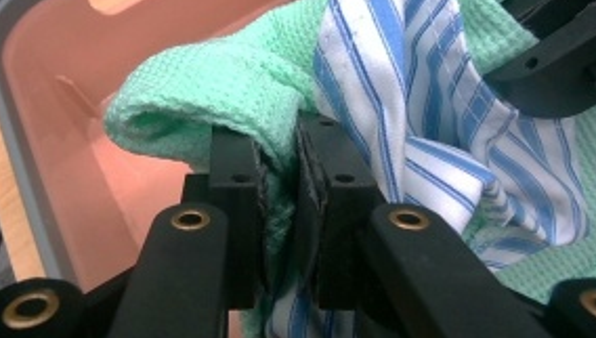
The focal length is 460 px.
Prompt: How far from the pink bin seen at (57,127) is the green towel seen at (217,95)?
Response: About 16.2 centimetres.

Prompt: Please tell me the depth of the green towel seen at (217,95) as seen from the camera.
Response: About 9.5 centimetres.

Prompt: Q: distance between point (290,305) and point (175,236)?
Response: About 3.6 centimetres.

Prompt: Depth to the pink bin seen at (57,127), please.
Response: About 21.9 centimetres.

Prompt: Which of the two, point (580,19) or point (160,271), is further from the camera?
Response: Point (580,19).

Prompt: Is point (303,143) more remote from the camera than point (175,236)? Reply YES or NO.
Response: YES.

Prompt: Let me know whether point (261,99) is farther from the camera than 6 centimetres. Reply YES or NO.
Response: YES.

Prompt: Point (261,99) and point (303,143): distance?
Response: About 1.4 centimetres.

